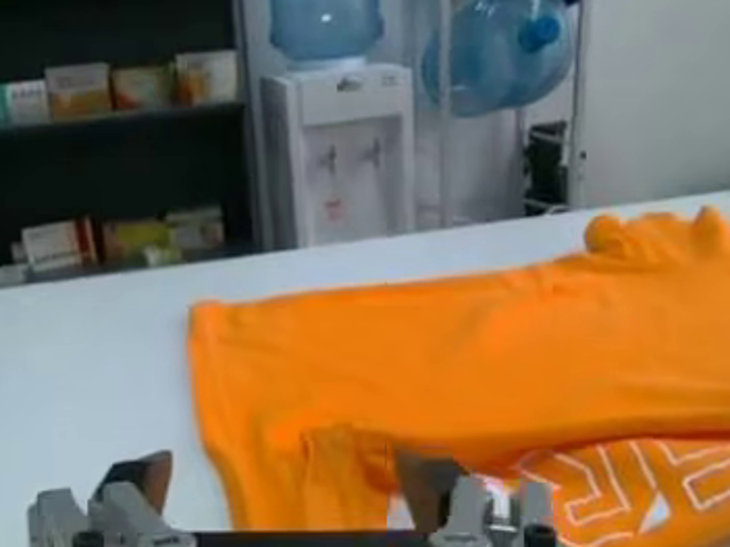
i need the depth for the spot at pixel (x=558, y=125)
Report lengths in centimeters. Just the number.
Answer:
200.3
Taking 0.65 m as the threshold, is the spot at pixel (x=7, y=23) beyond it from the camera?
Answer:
yes
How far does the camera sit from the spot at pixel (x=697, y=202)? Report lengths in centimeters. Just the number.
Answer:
73.0
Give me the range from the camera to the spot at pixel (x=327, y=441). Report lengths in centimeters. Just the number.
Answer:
34.0
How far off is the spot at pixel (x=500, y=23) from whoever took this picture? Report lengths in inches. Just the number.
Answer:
64.0
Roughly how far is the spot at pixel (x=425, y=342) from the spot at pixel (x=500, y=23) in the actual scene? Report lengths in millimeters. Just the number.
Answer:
1338
